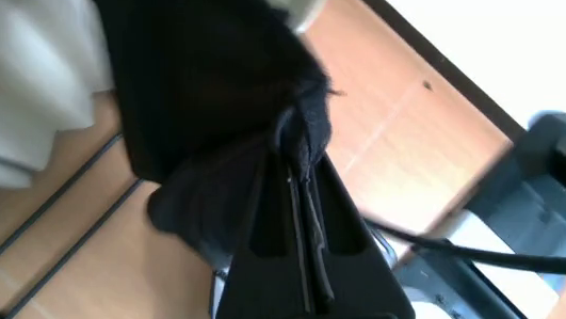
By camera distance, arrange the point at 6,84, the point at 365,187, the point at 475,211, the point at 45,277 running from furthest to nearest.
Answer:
1. the point at 365,187
2. the point at 45,277
3. the point at 6,84
4. the point at 475,211

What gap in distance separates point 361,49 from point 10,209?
4.570ft

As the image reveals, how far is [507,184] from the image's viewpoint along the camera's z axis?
455 millimetres

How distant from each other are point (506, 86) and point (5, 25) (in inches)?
61.29

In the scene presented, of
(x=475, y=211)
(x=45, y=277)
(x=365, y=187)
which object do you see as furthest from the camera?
(x=365, y=187)

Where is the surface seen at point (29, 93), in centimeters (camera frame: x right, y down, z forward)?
(-61.2, -16.0, 80.6)

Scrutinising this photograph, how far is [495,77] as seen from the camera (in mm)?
1353

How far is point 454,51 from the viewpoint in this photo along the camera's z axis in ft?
4.513

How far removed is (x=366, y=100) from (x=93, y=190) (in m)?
1.052

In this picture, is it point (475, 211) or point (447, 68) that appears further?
point (447, 68)

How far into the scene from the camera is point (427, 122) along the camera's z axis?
4.707ft

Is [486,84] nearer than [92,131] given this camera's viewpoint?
No

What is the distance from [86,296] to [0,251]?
0.295 m

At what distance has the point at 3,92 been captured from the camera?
781 millimetres

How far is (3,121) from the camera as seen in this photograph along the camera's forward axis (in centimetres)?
82.9

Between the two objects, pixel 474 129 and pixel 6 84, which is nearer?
pixel 6 84

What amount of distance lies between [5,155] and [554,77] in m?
1.698

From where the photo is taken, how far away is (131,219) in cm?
111.9

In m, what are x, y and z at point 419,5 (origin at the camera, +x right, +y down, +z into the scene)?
(0.508, -0.575, 1.323)

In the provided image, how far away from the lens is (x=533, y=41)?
1.163 metres

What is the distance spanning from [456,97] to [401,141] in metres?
0.340

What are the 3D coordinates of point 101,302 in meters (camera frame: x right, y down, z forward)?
(-0.564, 0.444, 1.043)

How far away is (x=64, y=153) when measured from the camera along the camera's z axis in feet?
3.671
